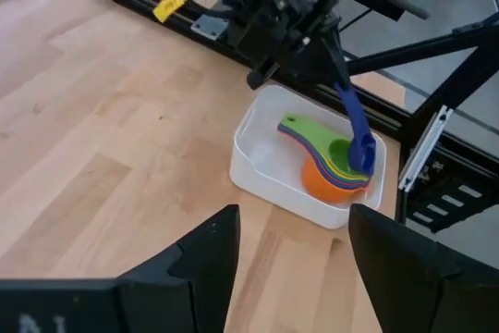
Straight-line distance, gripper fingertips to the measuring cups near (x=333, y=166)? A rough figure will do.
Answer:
29 cm away.
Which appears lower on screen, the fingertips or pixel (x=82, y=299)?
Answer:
In the picture, pixel (x=82, y=299) appears lower than the fingertips.
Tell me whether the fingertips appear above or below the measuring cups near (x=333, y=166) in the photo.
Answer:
In the photo, the fingertips are below the measuring cups near (x=333, y=166).
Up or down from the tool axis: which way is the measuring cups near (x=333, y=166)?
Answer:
It's down.
